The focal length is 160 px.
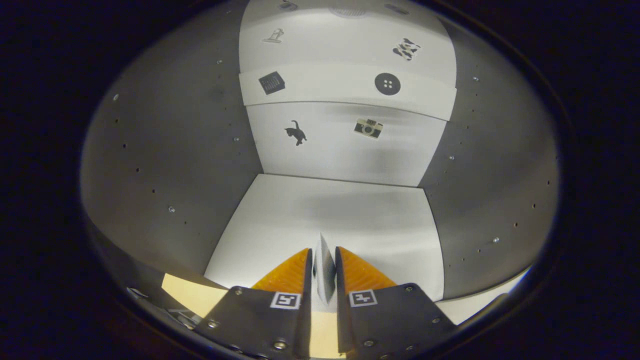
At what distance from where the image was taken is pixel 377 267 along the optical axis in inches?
7.40

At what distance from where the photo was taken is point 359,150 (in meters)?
0.28

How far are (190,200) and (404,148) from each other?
34.8 cm

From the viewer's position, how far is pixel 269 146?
1.000 ft

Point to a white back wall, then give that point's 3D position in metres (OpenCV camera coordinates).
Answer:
[345,145], at (0.038, -0.084, 0.281)

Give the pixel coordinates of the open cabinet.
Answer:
(170, 165)

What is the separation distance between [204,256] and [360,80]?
37.7 centimetres

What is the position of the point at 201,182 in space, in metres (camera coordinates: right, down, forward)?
(-0.163, -0.006, 0.174)

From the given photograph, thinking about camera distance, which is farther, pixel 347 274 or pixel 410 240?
pixel 410 240

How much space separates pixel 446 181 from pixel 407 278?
185mm

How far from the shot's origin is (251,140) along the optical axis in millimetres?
286

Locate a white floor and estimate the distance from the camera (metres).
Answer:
(325, 215), 0.256 metres

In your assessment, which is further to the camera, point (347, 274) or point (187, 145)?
point (187, 145)

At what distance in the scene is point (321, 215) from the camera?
0.26 metres

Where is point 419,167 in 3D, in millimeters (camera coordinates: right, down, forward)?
(191, -43, 287)

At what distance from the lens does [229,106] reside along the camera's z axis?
198 millimetres

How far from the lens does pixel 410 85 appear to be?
17.9 centimetres

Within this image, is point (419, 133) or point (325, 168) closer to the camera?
point (419, 133)

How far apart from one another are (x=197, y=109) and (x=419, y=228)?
0.39 m

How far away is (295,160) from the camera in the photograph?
1.055 ft
